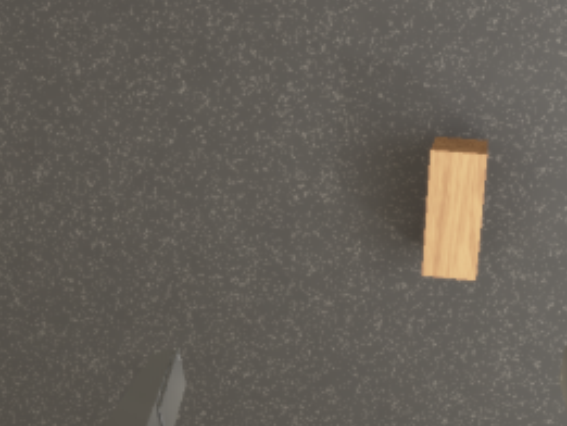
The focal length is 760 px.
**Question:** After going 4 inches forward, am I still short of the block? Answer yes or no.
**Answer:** yes

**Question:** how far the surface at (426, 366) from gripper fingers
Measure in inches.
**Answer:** 12 inches

